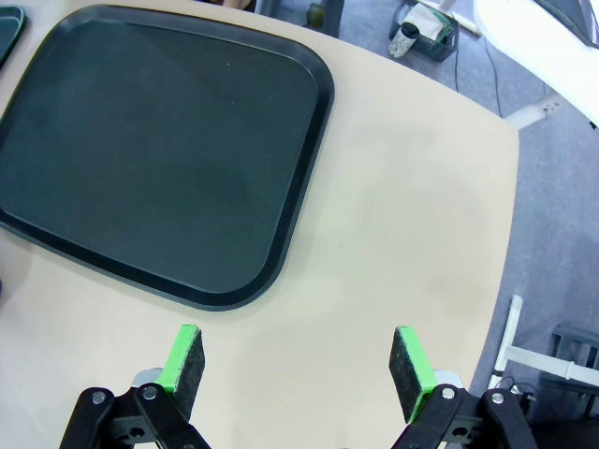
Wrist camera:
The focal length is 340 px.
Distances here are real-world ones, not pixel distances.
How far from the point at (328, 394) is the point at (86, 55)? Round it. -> 0.43 m.
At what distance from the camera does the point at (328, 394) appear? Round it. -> 0.29 m.
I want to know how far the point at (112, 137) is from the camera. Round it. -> 0.28 m.
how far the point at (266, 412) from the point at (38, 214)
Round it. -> 0.29 m.
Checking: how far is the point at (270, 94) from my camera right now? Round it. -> 0.31 m.
